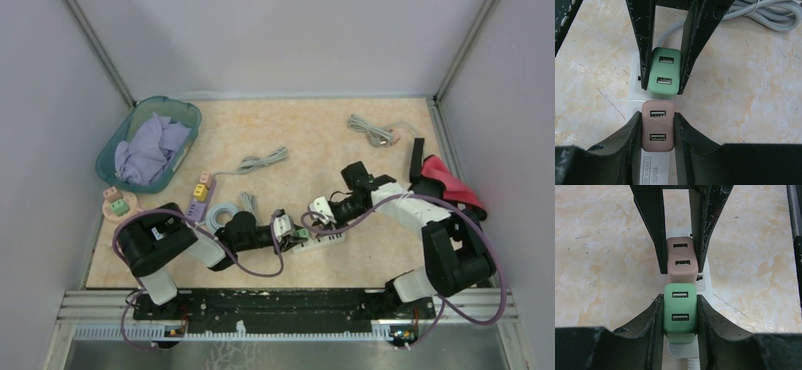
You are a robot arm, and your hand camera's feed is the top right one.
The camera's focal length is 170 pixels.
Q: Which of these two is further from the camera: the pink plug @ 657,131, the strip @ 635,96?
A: strip
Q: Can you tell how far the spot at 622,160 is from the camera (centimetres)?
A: 3
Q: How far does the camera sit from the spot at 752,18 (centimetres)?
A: 25
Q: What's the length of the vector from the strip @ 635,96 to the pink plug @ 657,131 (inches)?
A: 5
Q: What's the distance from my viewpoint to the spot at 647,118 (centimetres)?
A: 13
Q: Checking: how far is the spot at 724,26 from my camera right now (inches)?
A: 10
